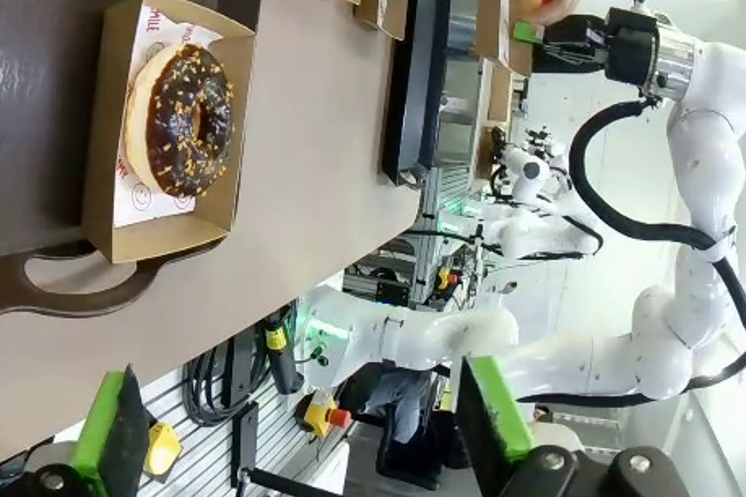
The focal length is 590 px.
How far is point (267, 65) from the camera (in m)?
0.498
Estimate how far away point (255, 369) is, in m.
0.922
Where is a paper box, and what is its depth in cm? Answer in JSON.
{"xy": [371, 12], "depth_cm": 67.2}
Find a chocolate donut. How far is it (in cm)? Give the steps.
Position in the image: (179, 109)
Endpoints: (176, 197), (182, 46)
Size in the image = sqrt((182 - 176)^2 + (197 - 46)^2) = 151 px
True size ≈ 9.0 cm
Distance = focal length * true size / size in the image = 590 * 9.0 / 151 = 35.2 cm
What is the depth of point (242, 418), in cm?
88.5
